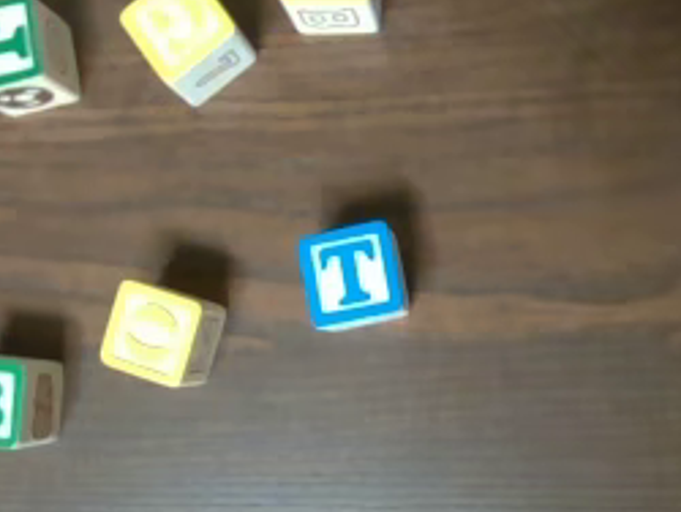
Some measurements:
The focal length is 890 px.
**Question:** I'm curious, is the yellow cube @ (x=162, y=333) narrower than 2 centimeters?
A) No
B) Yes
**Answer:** A

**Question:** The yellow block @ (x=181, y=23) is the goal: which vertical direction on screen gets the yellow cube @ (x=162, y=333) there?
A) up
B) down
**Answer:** A

